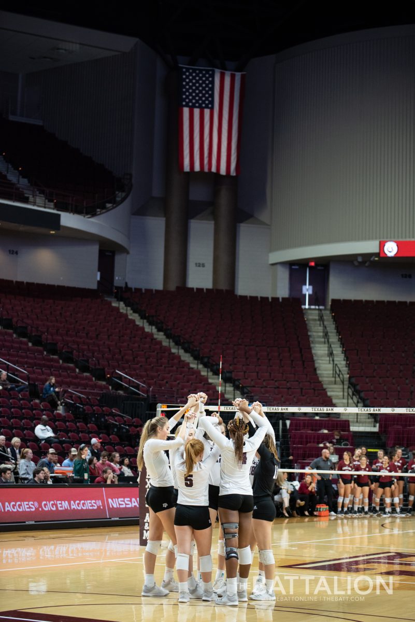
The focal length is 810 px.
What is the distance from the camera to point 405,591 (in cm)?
895

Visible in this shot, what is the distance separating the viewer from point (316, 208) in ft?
111

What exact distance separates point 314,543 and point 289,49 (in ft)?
86.2

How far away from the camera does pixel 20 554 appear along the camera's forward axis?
11641 millimetres

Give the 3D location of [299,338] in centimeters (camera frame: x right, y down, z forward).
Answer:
(360, 108, 3150)

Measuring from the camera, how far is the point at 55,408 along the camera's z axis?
20.9 meters

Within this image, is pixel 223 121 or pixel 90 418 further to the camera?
pixel 223 121

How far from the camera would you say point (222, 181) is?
34625 mm

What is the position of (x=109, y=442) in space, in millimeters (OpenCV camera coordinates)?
(-2491, 3355, 20516)

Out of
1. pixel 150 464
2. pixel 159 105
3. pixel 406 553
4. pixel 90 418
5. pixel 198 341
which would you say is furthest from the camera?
pixel 159 105

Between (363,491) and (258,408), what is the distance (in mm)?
13526

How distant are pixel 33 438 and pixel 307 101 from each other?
21576 millimetres

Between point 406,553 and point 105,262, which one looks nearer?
point 406,553

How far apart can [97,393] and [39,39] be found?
55.8 feet

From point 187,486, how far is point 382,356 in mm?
23540

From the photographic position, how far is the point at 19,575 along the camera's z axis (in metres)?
9.73

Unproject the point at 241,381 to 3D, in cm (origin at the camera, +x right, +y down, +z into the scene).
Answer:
(114, 239, 2722)

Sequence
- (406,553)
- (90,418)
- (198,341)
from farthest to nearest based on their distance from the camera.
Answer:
1. (198,341)
2. (90,418)
3. (406,553)

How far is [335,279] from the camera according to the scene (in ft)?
115

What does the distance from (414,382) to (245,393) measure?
635 cm

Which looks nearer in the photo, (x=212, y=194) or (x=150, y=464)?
(x=150, y=464)

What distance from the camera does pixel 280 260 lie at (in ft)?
115

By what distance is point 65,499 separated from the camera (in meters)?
15.5
